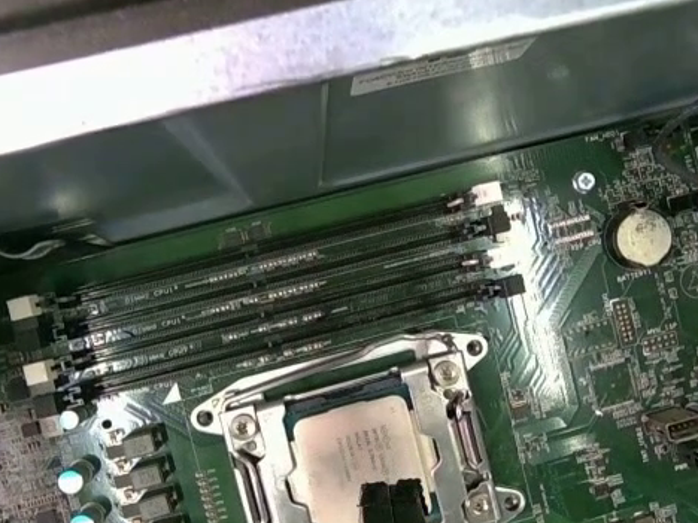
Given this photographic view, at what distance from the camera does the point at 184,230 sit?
199 millimetres

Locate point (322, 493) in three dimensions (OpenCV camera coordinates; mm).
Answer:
(-9, 77, 193)

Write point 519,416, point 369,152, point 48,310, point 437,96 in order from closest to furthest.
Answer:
point 437,96 < point 369,152 < point 48,310 < point 519,416

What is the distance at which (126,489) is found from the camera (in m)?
0.20

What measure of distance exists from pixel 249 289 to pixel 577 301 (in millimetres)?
115

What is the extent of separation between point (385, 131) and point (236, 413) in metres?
0.11

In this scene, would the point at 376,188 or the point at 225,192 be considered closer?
the point at 225,192

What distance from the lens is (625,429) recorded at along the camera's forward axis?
0.21 meters

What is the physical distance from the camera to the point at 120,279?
19.7 centimetres

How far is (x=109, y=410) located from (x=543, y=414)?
14.9 centimetres

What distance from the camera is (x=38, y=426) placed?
0.20m

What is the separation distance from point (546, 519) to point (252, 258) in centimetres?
13.8

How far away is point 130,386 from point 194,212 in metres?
0.07

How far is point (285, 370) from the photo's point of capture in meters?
0.20

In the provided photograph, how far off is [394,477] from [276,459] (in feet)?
0.13

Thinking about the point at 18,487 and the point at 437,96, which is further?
the point at 18,487

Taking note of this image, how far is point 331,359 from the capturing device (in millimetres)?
199

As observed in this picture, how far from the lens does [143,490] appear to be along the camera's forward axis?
7.70 inches

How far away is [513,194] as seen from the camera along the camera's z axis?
8.14 inches

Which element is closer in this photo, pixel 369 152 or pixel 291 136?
pixel 291 136

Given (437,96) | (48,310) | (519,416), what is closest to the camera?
(437,96)

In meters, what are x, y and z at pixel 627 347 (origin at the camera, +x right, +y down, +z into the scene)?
(0.099, 0.031, 0.208)

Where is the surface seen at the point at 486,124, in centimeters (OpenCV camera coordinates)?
(3.6, -3.6, 15.5)
